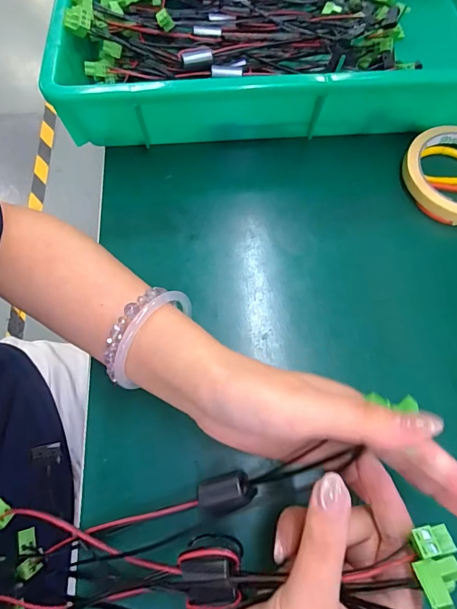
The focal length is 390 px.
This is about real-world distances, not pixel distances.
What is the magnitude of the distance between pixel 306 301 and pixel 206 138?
17.4 cm

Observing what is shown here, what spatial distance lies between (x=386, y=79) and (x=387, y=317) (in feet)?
0.59

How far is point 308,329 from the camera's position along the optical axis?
0.975ft

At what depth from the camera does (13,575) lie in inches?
11.22

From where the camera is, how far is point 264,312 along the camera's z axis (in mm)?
302

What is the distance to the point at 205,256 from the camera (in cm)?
31.7

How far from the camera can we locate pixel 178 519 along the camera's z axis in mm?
261

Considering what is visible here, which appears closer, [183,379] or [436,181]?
[183,379]

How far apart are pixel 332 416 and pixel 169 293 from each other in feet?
0.40

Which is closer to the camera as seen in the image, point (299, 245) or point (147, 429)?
point (147, 429)

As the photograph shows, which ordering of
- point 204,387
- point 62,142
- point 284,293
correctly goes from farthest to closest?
point 62,142, point 284,293, point 204,387

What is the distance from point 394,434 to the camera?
0.16 meters

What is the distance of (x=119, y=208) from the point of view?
0.33 meters

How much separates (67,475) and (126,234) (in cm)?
23.8

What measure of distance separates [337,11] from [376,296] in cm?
30.7

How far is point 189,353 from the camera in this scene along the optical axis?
21.4 cm

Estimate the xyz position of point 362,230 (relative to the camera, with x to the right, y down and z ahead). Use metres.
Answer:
(0.113, -0.064, 0.322)

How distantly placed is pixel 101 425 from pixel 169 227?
0.16 metres

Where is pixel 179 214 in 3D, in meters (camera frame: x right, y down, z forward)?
(-0.042, -0.080, 0.329)

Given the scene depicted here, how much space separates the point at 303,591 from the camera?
17.2 centimetres

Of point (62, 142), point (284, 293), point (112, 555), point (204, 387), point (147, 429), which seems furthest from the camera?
point (62, 142)

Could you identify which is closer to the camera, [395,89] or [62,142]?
[395,89]

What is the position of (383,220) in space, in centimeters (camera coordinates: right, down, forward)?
(13.2, -7.4, 32.5)
